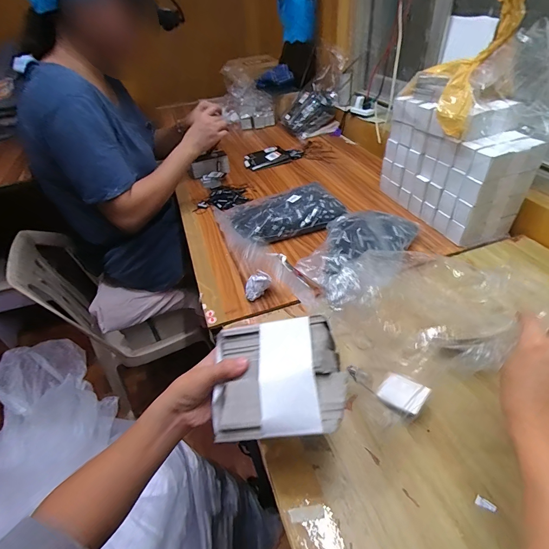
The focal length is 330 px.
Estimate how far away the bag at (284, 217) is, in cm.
74.4
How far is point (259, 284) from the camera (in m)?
0.546
